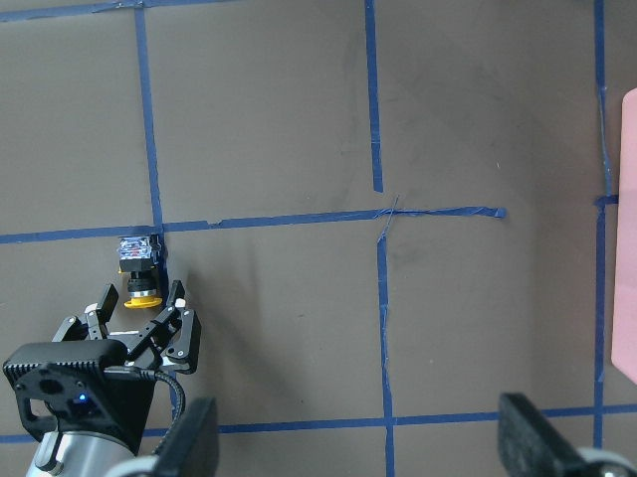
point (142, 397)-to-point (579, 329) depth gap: 115 mm
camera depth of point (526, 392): 513 mm
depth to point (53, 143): 498 mm
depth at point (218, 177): 497 mm
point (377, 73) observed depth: 479 mm
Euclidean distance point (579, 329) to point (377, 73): 352 mm
